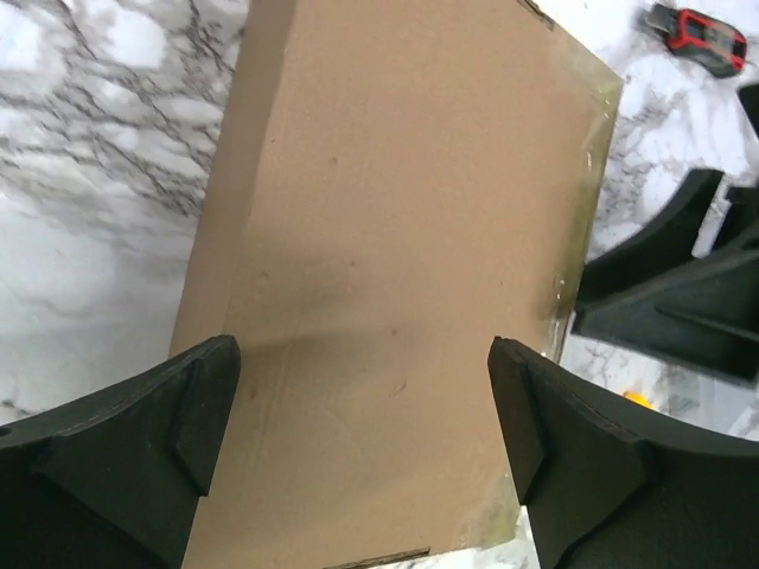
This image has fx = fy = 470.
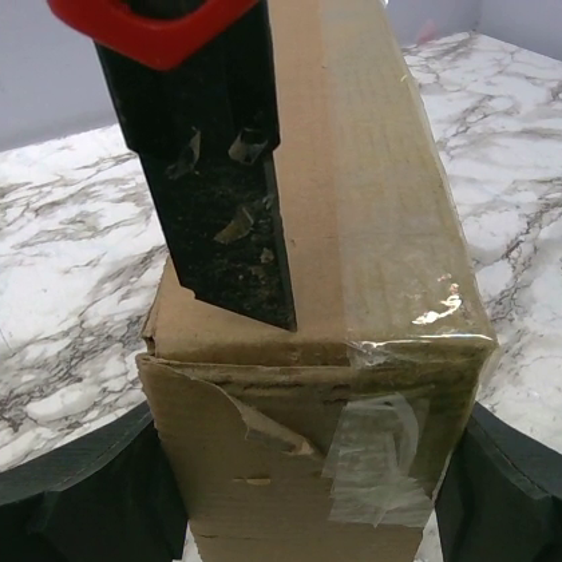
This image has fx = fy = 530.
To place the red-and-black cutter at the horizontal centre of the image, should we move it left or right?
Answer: Right.
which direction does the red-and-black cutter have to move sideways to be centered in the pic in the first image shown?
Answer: Left.
